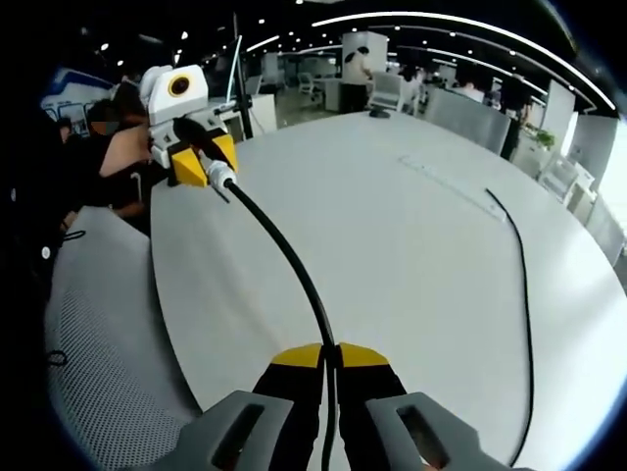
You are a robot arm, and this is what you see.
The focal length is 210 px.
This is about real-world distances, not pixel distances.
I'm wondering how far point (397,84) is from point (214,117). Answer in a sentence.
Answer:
That's roughly 281.8 cm.
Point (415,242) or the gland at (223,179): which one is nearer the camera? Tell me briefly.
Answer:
The gland at (223,179), by the look of it.
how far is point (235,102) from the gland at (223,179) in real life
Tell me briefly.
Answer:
~57.8 cm
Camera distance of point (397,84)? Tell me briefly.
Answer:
About 196.0 cm from the camera.
